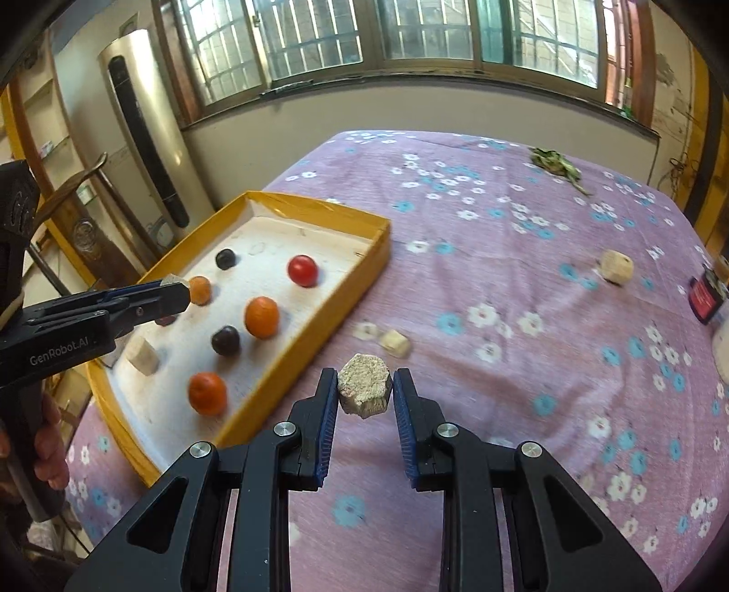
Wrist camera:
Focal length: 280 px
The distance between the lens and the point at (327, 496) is 15.2 cm.
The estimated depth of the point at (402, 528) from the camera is 13.1 cm.
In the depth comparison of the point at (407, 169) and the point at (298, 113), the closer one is the point at (407, 169).
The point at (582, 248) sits 25.9 cm from the camera.
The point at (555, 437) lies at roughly 14.7 cm from the camera.
